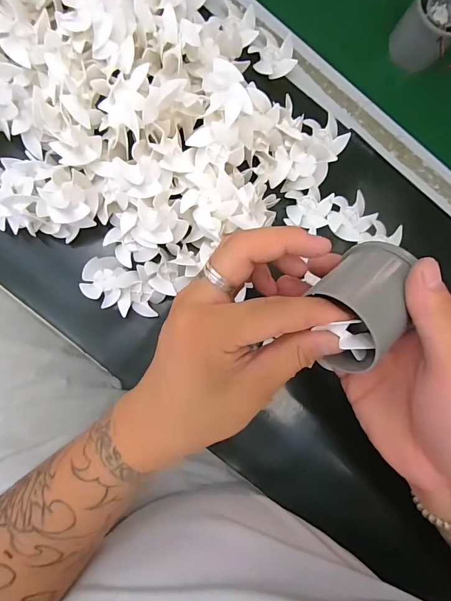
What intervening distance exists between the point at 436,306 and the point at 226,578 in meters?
0.23

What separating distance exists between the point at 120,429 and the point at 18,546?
0.333 ft

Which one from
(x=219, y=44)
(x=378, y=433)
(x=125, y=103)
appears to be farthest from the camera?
(x=219, y=44)

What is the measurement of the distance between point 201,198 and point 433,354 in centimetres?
19.0

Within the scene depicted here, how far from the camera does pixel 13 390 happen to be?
1.358 feet

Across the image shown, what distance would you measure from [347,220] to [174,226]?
153mm

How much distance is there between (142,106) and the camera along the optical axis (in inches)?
10.39

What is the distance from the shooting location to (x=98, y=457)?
22.6 cm

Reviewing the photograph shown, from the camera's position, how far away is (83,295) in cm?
31.8

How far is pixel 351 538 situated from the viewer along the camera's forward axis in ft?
1.16

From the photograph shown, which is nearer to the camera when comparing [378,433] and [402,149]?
[378,433]

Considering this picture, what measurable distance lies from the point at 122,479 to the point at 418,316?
185 mm

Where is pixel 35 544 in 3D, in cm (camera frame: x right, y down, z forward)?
(-11.7, 15.1, 23.6)

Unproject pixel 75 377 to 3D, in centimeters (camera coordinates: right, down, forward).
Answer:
(-17.7, 9.1, 44.9)

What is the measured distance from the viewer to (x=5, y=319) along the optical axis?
0.43m

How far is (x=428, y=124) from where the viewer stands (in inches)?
23.05

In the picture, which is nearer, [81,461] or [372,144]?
[81,461]

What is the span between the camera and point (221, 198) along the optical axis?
28.7 centimetres

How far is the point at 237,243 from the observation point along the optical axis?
0.630 ft

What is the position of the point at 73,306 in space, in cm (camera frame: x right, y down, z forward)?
(-12.7, 0.5, 31.8)

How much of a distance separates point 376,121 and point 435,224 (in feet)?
0.36

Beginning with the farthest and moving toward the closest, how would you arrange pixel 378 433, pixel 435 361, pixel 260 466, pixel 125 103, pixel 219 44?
pixel 260 466 → pixel 219 44 → pixel 125 103 → pixel 378 433 → pixel 435 361

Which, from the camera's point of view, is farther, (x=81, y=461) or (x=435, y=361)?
(x=81, y=461)
